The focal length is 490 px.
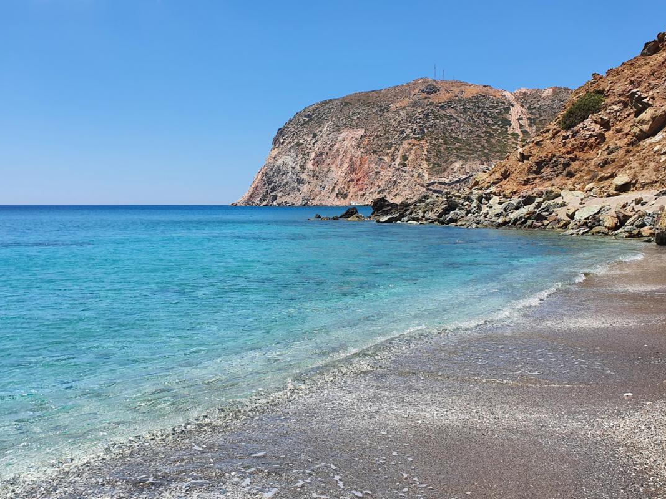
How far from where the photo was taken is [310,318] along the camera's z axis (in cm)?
1102

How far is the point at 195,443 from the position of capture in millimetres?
4902

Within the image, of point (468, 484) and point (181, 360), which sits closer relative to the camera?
point (468, 484)

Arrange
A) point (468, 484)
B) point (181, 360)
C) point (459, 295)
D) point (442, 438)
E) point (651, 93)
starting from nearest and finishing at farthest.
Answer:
point (468, 484) < point (442, 438) < point (181, 360) < point (459, 295) < point (651, 93)

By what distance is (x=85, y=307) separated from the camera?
12512 mm

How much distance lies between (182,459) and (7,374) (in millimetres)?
4455

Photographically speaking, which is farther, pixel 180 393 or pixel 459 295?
pixel 459 295

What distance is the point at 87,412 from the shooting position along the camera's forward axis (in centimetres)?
593

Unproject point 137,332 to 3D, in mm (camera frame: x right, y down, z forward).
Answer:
(-3886, 1660, 9848)

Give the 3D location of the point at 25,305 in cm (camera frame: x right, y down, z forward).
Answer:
(-796, 145, 1285)

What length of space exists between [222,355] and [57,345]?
3.21 m

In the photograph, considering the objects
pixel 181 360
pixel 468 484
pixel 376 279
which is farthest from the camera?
pixel 376 279

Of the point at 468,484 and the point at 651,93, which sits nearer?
the point at 468,484

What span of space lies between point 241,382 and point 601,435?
4421 mm

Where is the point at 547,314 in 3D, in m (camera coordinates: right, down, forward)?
(4.61, 1.39, 10.60)

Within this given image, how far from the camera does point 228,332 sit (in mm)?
9827

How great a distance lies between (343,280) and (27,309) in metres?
9.10

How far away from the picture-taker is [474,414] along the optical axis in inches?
213

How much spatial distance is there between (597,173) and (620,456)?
42.4 m

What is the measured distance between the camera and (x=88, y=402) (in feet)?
20.6

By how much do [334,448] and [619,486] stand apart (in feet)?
7.74

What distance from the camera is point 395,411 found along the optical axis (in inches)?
220

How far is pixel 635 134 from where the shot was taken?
133ft
